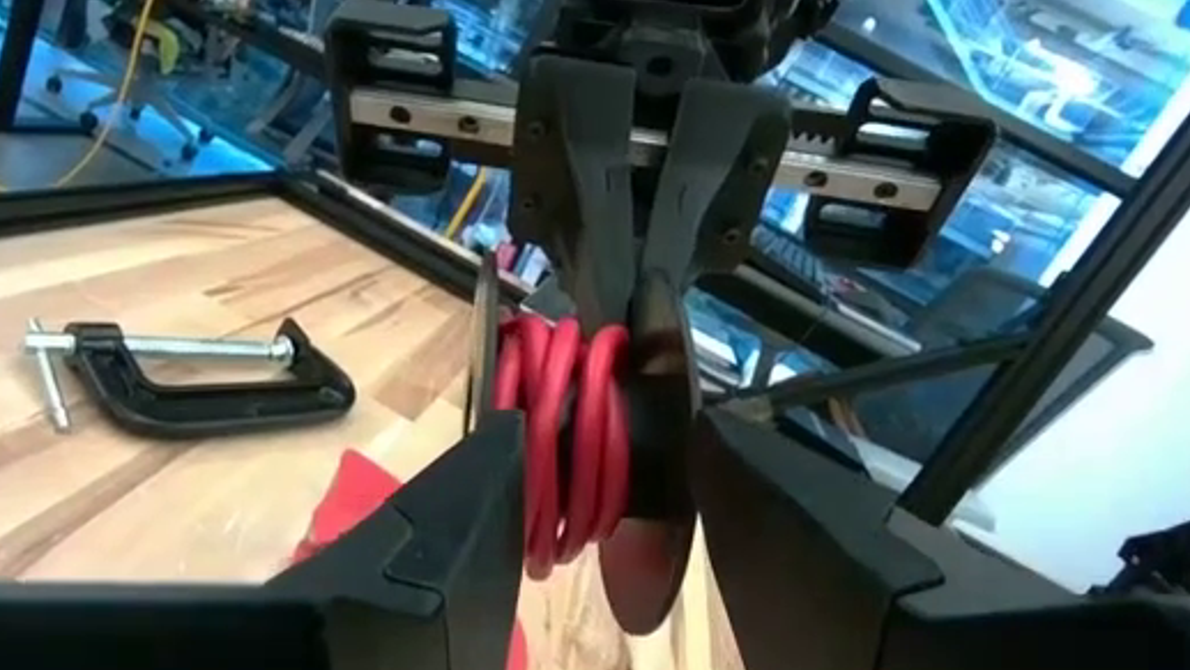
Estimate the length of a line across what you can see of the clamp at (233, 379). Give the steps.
Physical size ≈ 16.6 cm
Edges: (42, 378), (350, 381)
Size in the image = √((350 - 42)² + (381 - 378)²) = 308 px
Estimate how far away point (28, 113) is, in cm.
298.6
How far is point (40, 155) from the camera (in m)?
2.72
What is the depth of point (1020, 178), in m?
3.30
